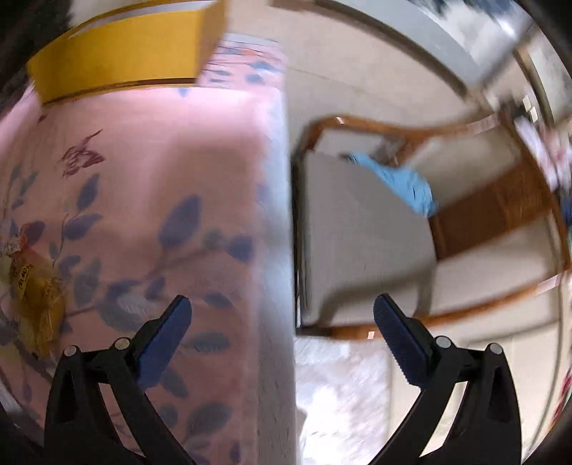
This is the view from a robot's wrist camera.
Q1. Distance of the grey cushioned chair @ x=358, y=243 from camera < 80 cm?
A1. yes

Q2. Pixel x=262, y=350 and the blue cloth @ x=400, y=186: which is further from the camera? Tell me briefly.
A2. The blue cloth @ x=400, y=186 is more distant.

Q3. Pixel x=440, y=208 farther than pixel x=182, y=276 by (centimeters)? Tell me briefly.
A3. It's 45.0 cm deeper.

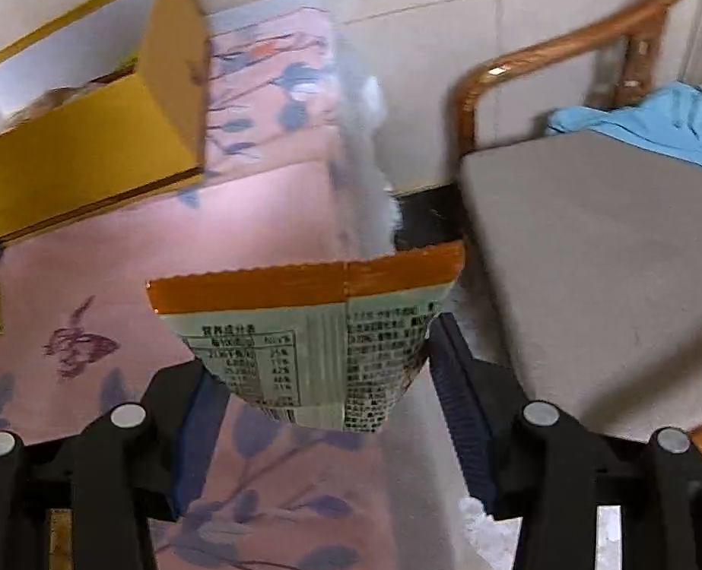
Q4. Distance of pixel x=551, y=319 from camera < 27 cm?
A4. no

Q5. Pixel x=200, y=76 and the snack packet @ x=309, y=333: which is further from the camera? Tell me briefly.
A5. Pixel x=200, y=76 is more distant.

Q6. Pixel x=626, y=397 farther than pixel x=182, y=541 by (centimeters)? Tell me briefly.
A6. It's 20.5 cm deeper.

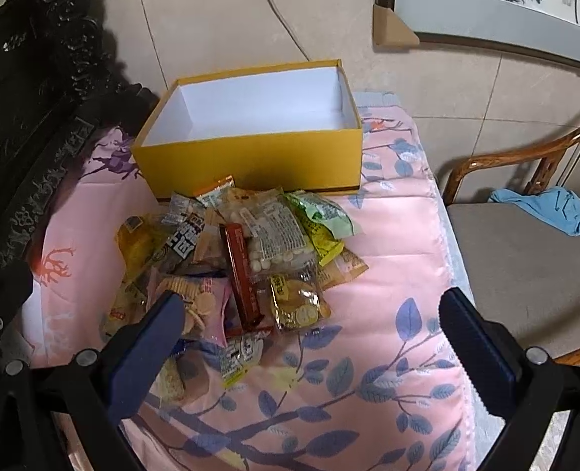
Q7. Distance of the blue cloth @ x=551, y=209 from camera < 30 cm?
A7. no

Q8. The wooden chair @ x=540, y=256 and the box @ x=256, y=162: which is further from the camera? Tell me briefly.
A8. The wooden chair is more distant.

